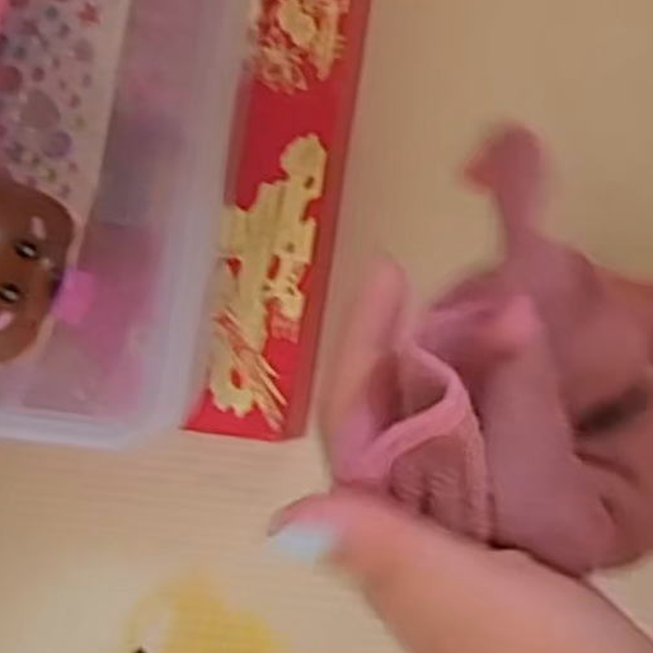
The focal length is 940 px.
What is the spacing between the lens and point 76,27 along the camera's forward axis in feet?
1.203

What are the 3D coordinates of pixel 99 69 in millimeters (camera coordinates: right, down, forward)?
(-87, -100, 367)

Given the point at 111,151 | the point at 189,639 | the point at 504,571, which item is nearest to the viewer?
the point at 504,571

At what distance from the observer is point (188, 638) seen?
437 mm

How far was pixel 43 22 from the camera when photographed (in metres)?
0.370

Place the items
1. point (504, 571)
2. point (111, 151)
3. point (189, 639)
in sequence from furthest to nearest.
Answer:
1. point (189, 639)
2. point (111, 151)
3. point (504, 571)

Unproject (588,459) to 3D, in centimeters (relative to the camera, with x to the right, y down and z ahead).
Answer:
(6.8, 3.4, 24.2)

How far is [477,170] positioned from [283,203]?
0.095 metres

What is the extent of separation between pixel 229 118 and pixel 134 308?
0.084 metres

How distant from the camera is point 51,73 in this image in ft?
1.205

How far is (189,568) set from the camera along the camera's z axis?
44.0cm

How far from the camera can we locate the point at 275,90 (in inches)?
14.96

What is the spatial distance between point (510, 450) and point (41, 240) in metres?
0.147

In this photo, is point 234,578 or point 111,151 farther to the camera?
point 234,578

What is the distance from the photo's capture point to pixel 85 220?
14.25 inches

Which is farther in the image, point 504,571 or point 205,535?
point 205,535

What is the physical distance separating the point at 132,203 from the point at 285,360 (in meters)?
0.083

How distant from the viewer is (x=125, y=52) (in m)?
0.369

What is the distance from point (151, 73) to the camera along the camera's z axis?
372 millimetres

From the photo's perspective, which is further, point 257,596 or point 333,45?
point 257,596

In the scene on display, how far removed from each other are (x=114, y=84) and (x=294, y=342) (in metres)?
0.121

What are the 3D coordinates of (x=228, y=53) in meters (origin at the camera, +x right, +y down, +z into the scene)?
(-0.040, -0.111, 0.379)

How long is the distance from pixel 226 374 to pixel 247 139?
0.308ft
